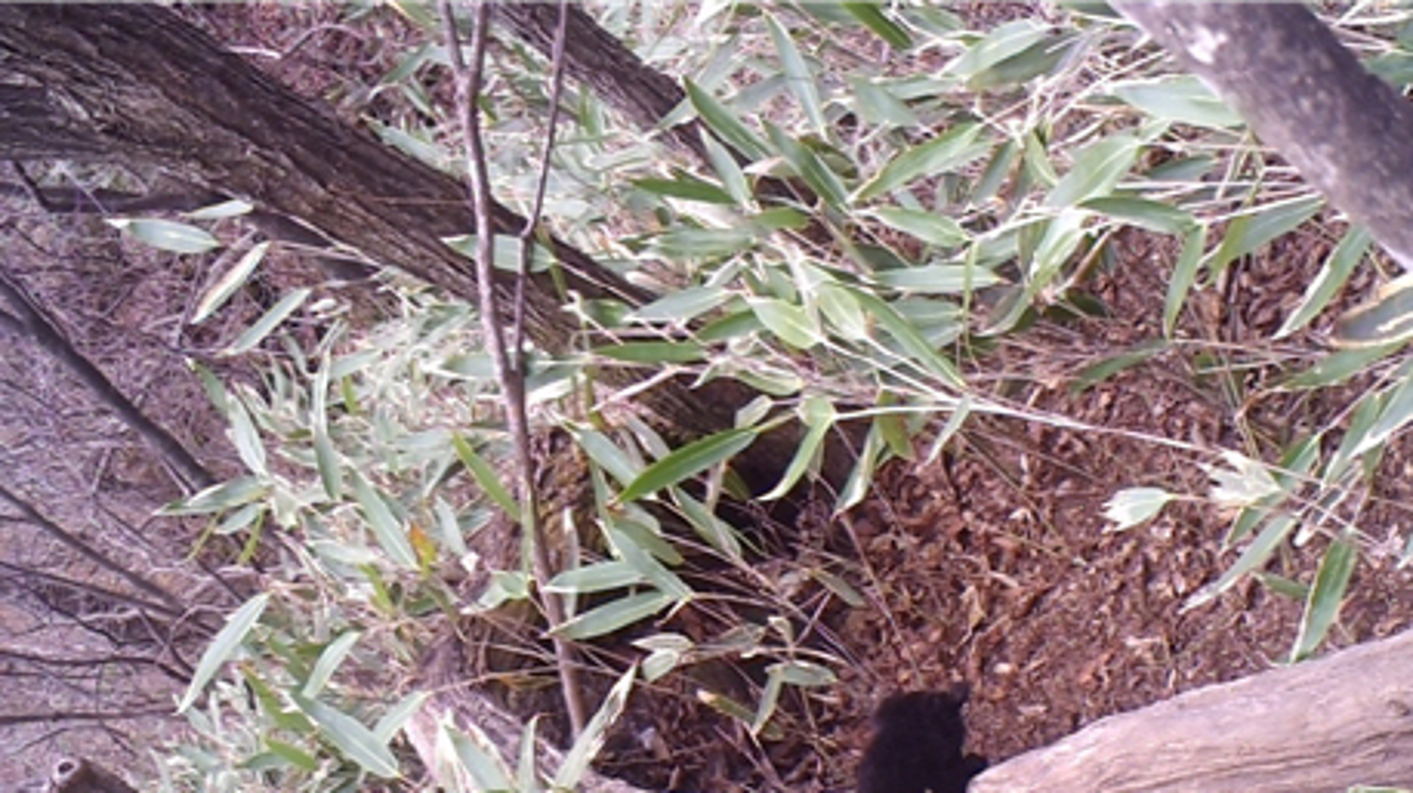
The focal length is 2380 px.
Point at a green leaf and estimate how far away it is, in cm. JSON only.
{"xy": [689, 461], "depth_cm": 309.3}
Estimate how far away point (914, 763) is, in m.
3.073
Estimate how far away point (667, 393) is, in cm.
347.3
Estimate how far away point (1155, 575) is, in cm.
360.6
